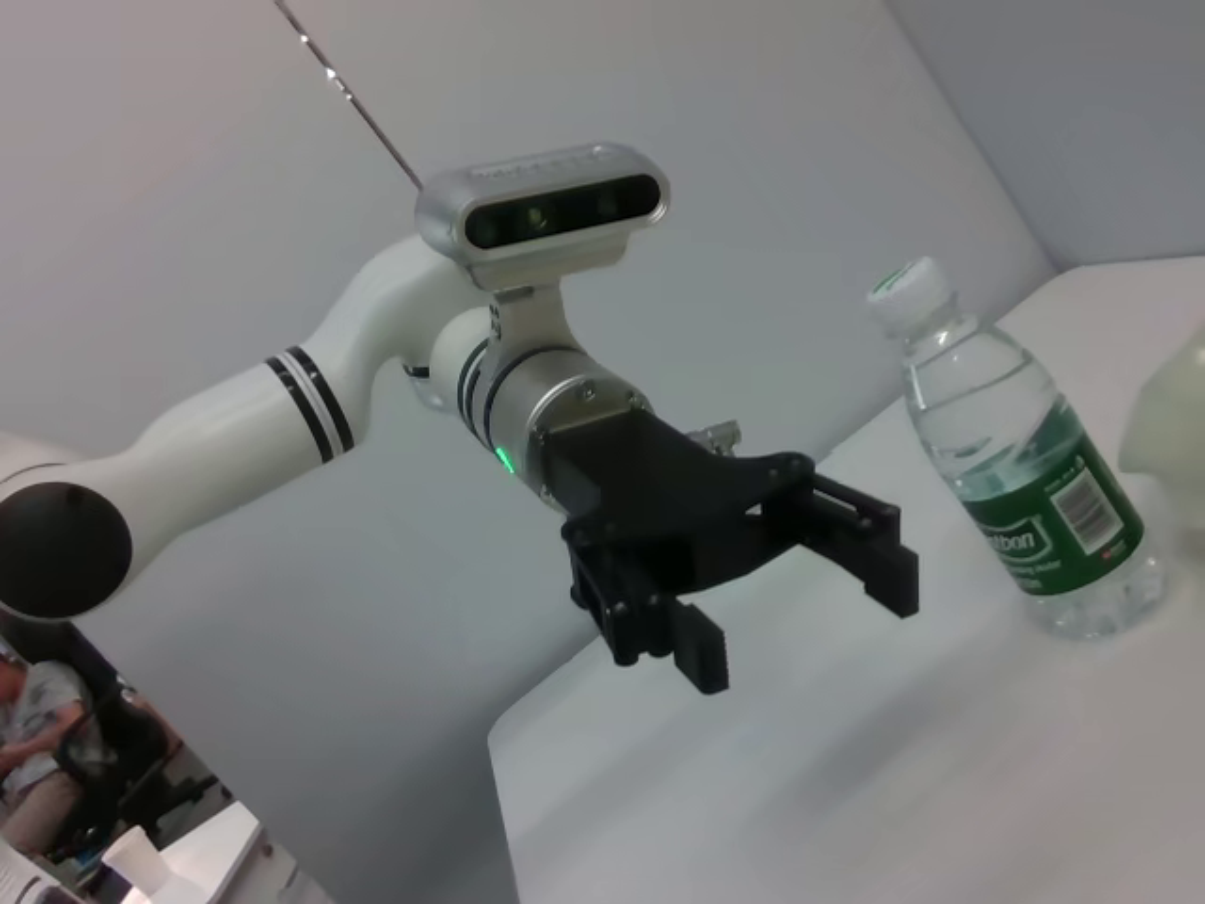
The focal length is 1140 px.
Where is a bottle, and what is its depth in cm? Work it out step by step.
Pixel: (1017, 466)
Opposite edges: (891, 276), (1132, 622)
Size in pixels = √((1132 - 891)² + (622 - 276)²) = 422 px
Real size ≈ 17.8 cm
Depth = focal length × real size / size in pixels = 1140 × 17.8 / 422 = 48.1 cm
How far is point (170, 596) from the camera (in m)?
0.84
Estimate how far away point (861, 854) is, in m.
0.47
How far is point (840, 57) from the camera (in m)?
0.89
